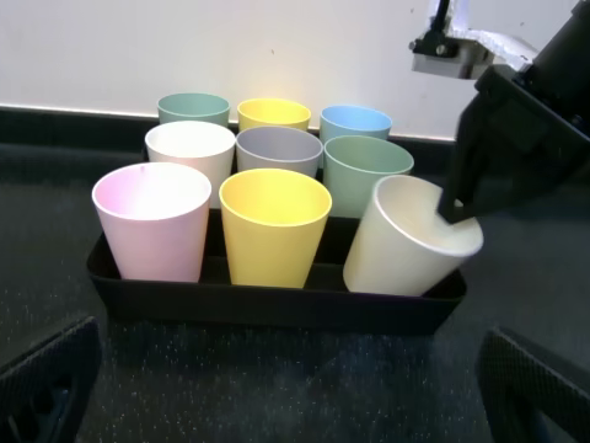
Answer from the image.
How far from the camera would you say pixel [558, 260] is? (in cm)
41.4 centimetres
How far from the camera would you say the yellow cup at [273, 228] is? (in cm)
25.2 centimetres
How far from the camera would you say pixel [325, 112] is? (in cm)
46.6 centimetres
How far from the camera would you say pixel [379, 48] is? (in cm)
51.4 centimetres
